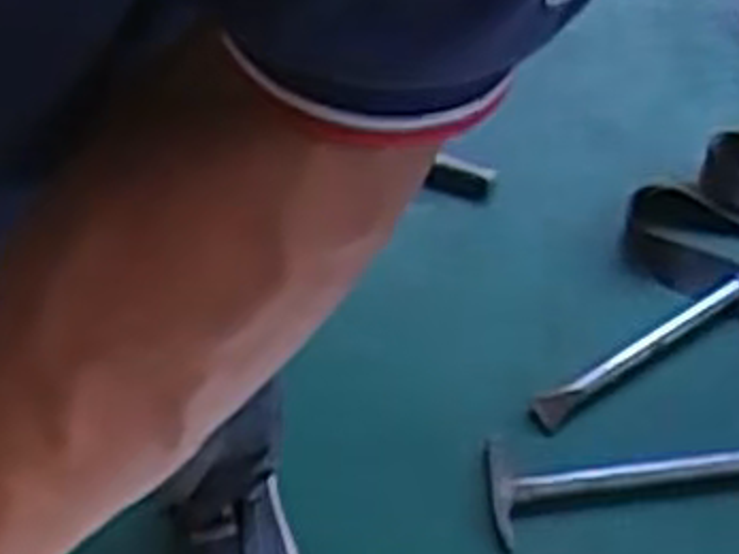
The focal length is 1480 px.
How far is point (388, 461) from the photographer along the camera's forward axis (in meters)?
1.384

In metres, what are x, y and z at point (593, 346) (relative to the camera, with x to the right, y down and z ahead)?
(0.212, 0.065, 1.400)

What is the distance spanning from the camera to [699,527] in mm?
1328

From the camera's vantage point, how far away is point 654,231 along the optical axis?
1.457 metres

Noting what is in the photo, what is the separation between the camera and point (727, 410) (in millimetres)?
1370

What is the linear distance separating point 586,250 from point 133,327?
3.619 ft

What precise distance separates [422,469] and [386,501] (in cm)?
4.5

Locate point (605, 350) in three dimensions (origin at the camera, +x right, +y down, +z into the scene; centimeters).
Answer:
(22.5, 6.9, 140.5)

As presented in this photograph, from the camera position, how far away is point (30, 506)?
0.385 meters

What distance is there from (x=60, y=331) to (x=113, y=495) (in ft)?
0.156

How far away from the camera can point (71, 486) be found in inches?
15.21

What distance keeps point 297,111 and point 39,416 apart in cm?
10.1

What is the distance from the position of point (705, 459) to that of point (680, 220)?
0.249 metres

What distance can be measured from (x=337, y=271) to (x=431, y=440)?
1.018 metres

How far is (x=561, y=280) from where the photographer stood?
143.1 centimetres

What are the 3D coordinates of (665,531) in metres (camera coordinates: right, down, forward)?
(0.265, 0.227, 1.325)

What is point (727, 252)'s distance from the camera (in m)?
1.435

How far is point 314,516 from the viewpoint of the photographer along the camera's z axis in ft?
4.474
